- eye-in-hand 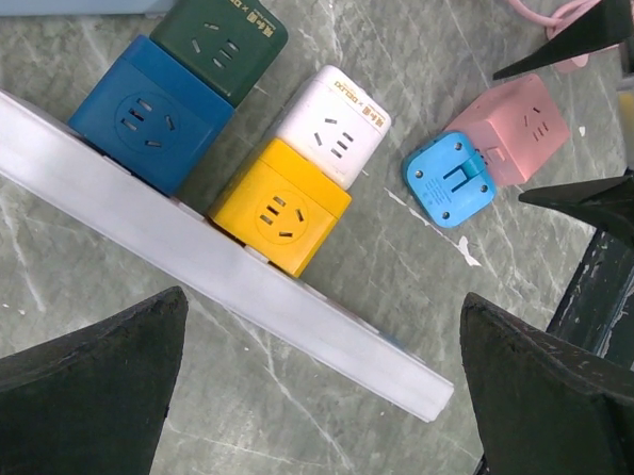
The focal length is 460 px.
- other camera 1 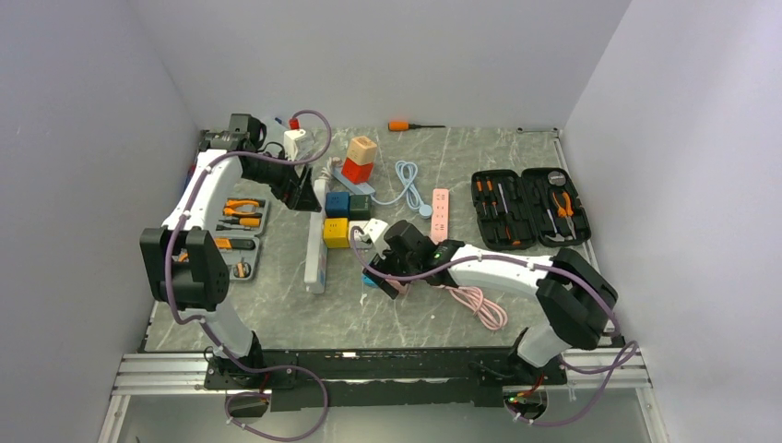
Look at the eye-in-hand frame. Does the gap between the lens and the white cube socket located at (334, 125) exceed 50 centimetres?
no
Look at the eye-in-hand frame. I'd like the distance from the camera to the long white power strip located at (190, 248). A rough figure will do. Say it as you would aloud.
twenty-three centimetres
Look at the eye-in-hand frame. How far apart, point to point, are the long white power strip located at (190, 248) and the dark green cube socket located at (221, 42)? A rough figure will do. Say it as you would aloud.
eleven centimetres
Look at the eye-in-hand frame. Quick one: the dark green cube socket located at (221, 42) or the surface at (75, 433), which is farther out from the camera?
the dark green cube socket located at (221, 42)
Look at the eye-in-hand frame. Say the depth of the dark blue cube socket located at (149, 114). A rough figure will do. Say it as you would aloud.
twenty-four centimetres
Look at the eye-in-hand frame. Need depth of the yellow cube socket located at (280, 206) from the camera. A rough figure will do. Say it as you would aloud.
twenty-six centimetres
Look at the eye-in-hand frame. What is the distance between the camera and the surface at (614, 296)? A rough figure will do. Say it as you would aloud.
forty-five centimetres
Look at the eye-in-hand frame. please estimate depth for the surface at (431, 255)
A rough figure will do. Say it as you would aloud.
thirty-seven centimetres
